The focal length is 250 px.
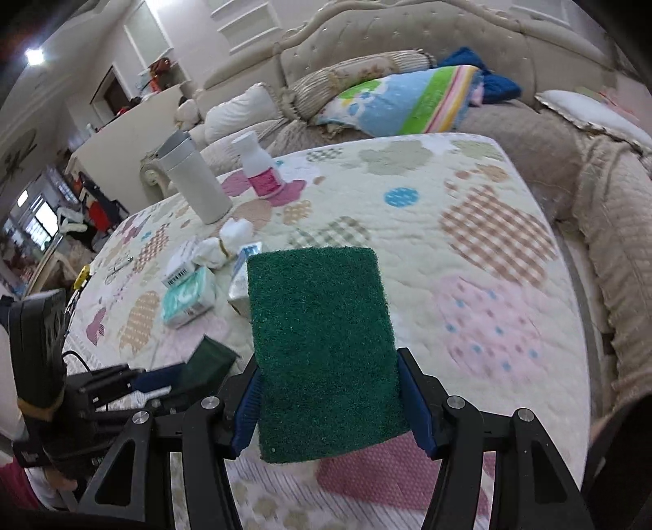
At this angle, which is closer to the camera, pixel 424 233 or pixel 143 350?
pixel 424 233

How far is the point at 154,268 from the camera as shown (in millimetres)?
381

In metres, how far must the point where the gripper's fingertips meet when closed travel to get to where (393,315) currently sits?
0.082

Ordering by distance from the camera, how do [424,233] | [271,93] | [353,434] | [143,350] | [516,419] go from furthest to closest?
[271,93] → [143,350] → [424,233] → [353,434] → [516,419]

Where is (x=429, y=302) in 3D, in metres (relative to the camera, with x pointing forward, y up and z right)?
(0.188, -0.010, 0.080)

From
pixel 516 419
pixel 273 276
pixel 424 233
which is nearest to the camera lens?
pixel 516 419

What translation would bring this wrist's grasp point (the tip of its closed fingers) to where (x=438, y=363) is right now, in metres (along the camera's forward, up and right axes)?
(0.029, -0.015, 0.076)

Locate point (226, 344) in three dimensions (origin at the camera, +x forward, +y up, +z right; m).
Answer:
(0.227, -0.053, -0.099)

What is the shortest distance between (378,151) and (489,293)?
0.990 feet

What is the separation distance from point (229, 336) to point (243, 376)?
0.154 m

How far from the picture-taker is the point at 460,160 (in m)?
0.288

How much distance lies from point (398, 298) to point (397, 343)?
0.128 feet

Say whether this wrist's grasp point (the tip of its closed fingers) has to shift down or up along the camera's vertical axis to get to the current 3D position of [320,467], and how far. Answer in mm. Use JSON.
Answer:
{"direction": "down", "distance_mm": 83}

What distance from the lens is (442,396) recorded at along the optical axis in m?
0.078

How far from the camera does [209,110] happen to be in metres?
1.428

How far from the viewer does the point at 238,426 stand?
6.8 cm

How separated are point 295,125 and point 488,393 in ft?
3.730

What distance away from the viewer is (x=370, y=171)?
0.328m

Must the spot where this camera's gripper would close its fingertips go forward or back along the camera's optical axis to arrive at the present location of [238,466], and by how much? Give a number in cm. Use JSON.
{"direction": "forward", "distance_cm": 2.3}

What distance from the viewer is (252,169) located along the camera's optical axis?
1.097 ft

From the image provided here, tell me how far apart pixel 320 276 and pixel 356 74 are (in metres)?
1.015

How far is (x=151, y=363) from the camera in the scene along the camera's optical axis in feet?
0.807

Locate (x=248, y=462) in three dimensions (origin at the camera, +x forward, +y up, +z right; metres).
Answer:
(0.152, -0.131, -0.060)

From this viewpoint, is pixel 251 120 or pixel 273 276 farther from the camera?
pixel 251 120

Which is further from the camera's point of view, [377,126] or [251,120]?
[251,120]

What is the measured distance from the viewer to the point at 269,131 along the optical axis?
1.255m

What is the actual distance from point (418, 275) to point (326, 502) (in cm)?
19.1
